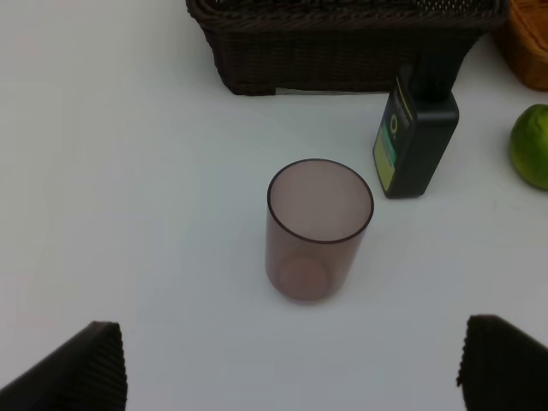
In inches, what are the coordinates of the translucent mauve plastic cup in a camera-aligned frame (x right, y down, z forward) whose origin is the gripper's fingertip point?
[1.1, -1.4, 10.3]

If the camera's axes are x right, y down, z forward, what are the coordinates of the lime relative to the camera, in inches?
[9.1, -2.7, 18.9]

